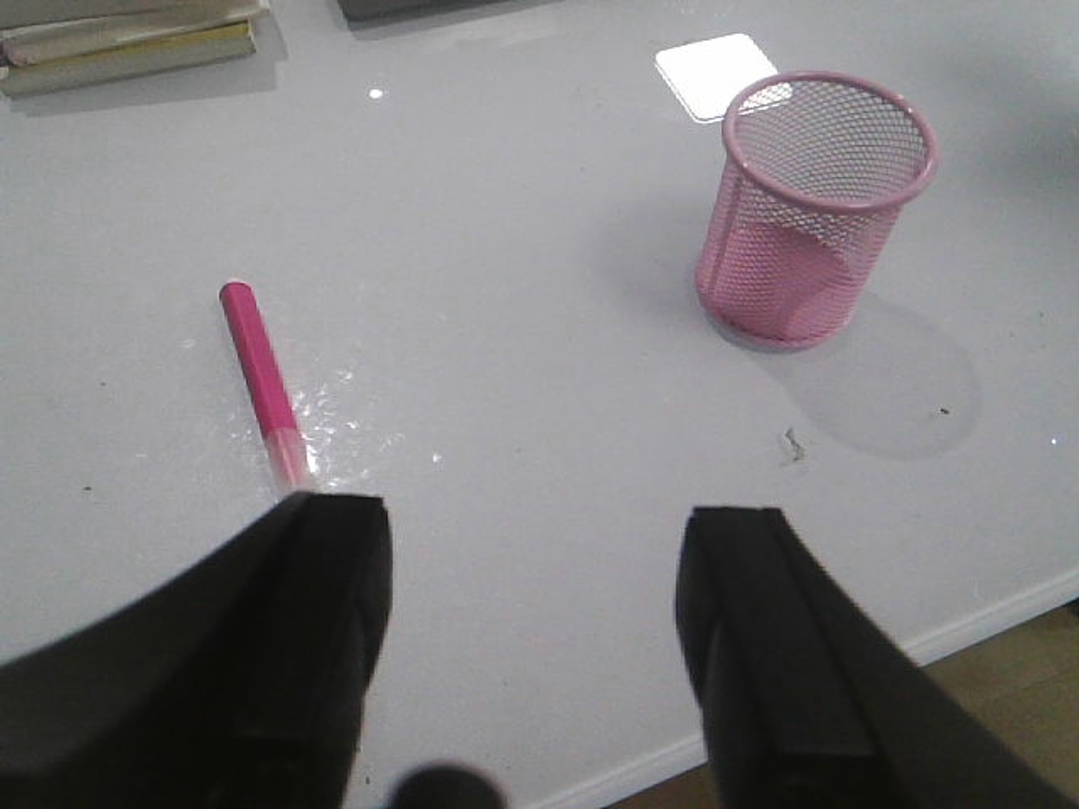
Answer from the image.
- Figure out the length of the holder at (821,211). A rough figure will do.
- 5 in
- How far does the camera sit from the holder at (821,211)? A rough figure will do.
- 13 in
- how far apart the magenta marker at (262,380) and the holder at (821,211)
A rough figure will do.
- 10 in
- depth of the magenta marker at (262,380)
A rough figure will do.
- 15 in
